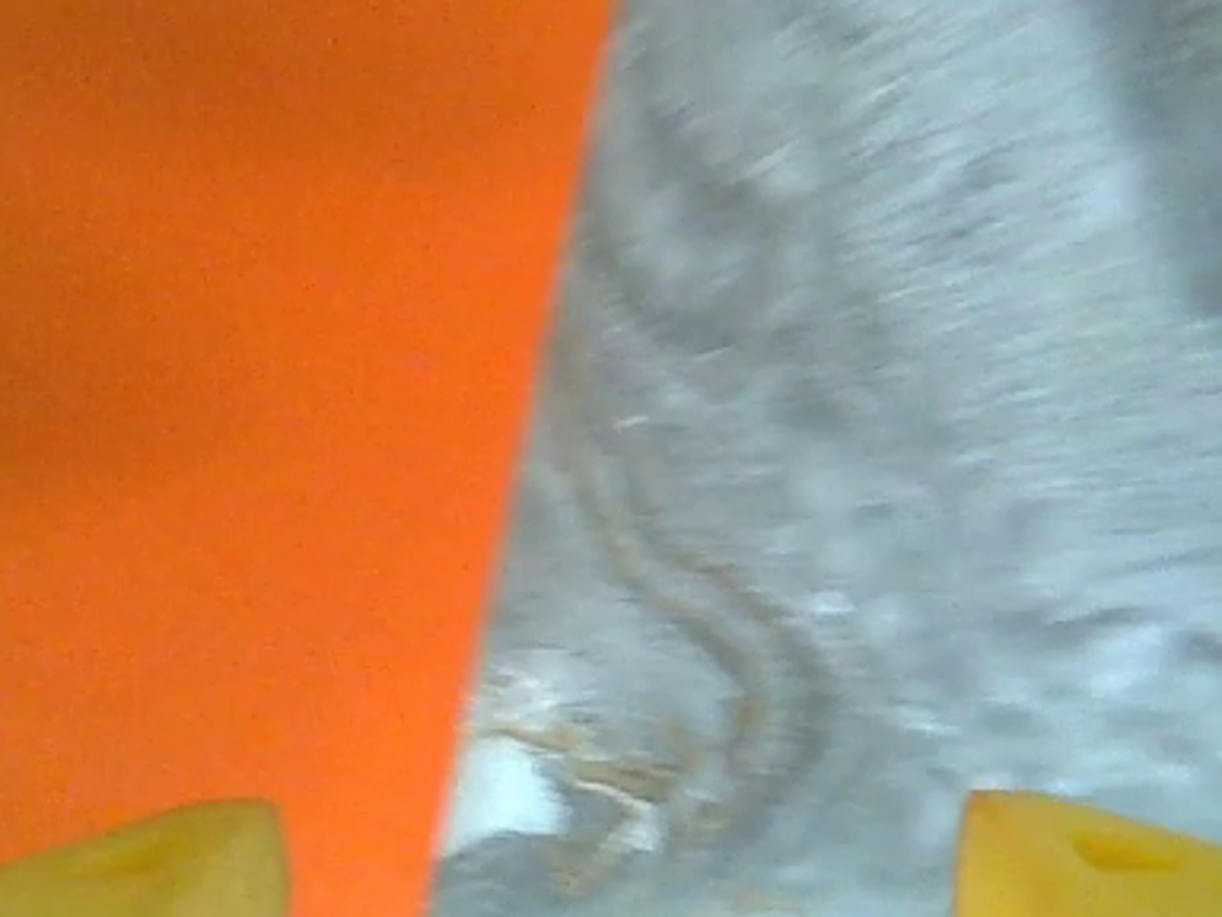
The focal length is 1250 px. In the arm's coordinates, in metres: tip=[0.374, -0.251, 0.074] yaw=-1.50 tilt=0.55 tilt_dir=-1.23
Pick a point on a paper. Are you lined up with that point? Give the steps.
Paper: at (46, 265)
Spot straight below the gripper: (339, 560)
Offset right in the image ≈ -0.027 m
Offset up in the image ≈ 0.037 m
Image right, in the arm's axes = (cos(yaw), sin(yaw)) = (cos(-1.50), sin(-1.50)) = (0.071, -0.997)
Image up, in the arm's axes = (-sin(yaw), cos(yaw)) = (0.997, 0.071)
Move = offset right * image right + offset up * image up = -0.027 * (0.071, -0.997) + 0.037 * (0.997, 0.071) = (0.035, 0.030) m
New position = tip + move = (0.374, -0.251) + (0.035, 0.030) = (0.409, -0.221) m
Distance to move = sqrt(0.035^2 + 0.030^2) = 0.046 m
Lined up (within 0.02 m)? 0.046 >= 0.02, so no
